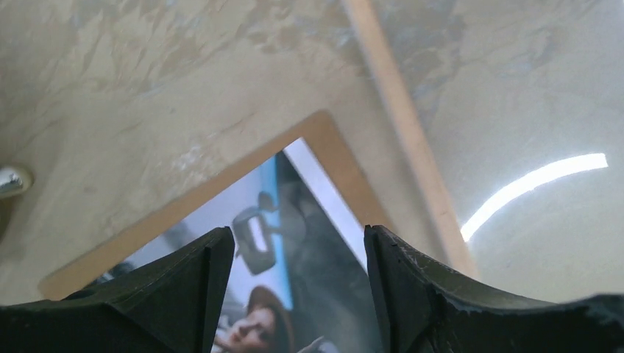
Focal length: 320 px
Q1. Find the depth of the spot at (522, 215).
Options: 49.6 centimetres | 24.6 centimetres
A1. 24.6 centimetres

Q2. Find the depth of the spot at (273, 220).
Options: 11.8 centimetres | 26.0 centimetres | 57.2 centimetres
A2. 26.0 centimetres

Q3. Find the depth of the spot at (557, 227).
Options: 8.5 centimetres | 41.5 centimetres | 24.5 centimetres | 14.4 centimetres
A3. 24.5 centimetres

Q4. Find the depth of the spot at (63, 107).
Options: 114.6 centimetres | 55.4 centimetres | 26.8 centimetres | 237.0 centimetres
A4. 26.8 centimetres

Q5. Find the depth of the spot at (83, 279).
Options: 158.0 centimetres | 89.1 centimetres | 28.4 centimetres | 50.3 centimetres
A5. 28.4 centimetres

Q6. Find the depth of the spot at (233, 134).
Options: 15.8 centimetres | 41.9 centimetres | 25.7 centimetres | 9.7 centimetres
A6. 25.7 centimetres

